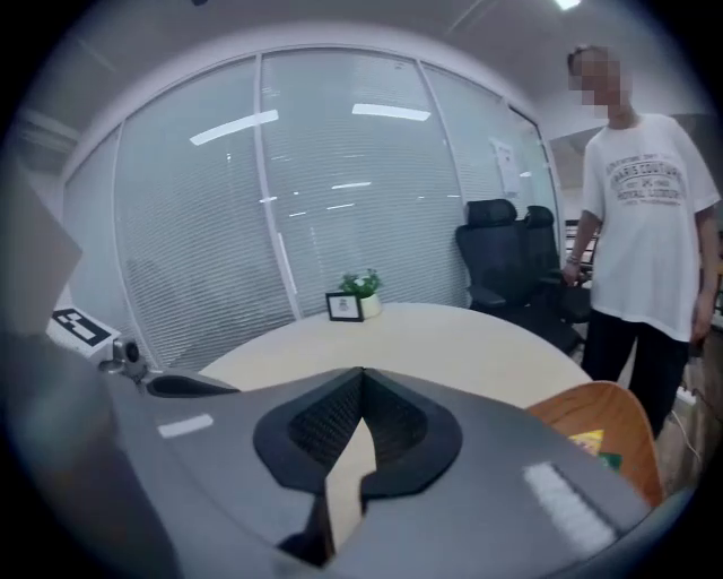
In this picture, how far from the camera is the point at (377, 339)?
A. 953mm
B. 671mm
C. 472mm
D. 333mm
C
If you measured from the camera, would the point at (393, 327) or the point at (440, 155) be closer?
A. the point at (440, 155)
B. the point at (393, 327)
B
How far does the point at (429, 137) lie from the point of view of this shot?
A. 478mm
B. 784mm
B
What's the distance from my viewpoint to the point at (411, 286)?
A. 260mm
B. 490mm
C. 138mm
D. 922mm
D
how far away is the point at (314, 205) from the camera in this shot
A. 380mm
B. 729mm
B
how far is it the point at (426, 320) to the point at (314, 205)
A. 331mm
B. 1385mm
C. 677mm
C
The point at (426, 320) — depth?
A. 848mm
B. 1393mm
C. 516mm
C
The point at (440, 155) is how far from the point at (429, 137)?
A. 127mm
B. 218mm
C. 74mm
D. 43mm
A
